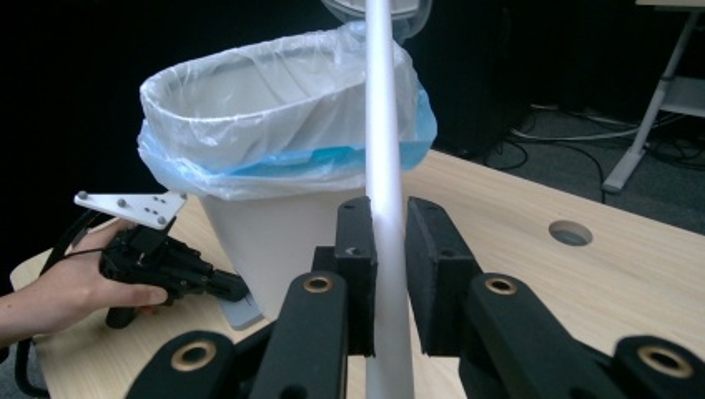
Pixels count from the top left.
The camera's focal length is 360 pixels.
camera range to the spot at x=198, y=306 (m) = 0.408
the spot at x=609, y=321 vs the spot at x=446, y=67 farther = spot at x=446, y=67
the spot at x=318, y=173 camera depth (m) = 0.256
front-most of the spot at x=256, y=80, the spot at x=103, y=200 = spot at x=103, y=200
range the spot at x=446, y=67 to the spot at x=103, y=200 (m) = 1.567
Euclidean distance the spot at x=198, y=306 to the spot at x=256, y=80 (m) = 0.261
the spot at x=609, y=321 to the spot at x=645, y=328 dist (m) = 0.030
